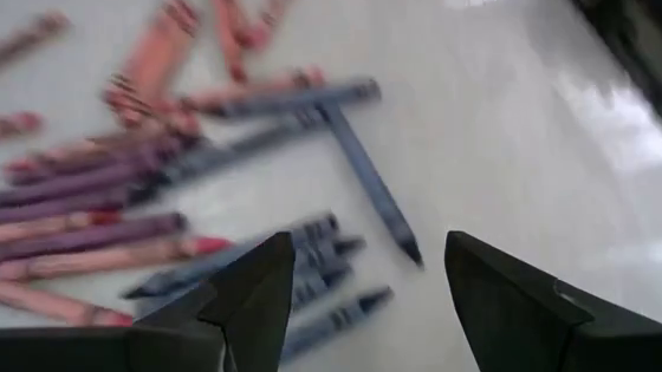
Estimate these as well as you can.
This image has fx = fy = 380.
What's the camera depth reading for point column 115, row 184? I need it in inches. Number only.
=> 6.8
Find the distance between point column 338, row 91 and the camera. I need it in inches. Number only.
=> 7.8
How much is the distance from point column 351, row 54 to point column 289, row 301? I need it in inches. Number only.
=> 6.5
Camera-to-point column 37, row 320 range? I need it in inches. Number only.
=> 5.9
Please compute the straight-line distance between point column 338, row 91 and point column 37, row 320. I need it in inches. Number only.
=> 6.5
